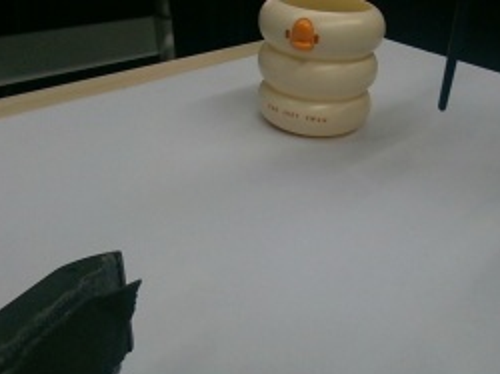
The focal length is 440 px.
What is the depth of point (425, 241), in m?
0.283
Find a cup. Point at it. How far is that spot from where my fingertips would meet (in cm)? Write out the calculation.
Where the fingertips would meet: pixel (339, 268), depth ≈ 11.4 cm
Cup: pixel (325, 35), depth ≈ 31.8 cm
Ahead = object depth − fingertip depth = 31.8 − 11.4 = 20.4 cm
Right of the fingertips ≈ 0.7 cm
Down from the fingertips ≈ -15.8 cm
Straight-line distance = √(ahead² + right² + down²) = √(20.4² + 0.7² + (-15.8)²) = 25.8 cm
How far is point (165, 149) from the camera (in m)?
0.345
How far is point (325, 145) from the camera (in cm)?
37.0
